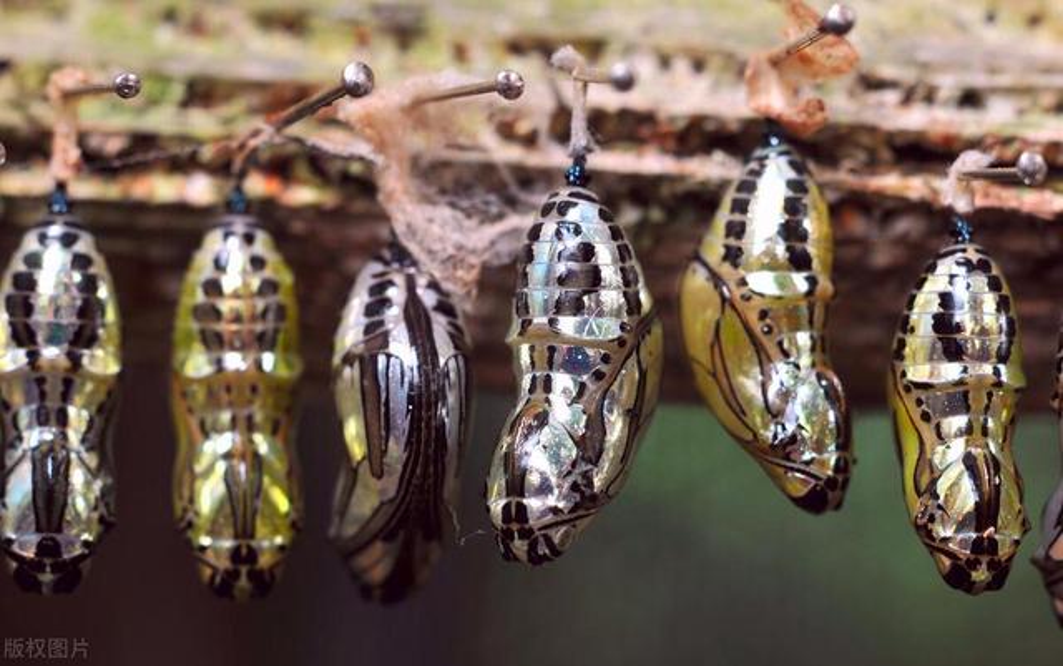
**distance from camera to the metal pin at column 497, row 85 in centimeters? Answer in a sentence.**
The metal pin at column 497, row 85 sits about 14.1 centimeters away.

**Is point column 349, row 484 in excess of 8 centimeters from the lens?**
Yes

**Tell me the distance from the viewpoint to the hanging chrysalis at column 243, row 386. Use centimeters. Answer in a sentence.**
That's 15.0 centimeters.

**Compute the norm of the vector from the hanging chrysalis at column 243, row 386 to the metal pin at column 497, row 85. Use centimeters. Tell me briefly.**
About 2.7 centimeters apart.

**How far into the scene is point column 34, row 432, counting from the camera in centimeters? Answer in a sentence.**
It's 14.7 centimeters away.

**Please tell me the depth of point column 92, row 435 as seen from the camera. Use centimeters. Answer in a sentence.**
It's roughly 14.8 centimeters from the lens.

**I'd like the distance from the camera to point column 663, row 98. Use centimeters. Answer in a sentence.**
Its depth is about 15.8 centimeters.

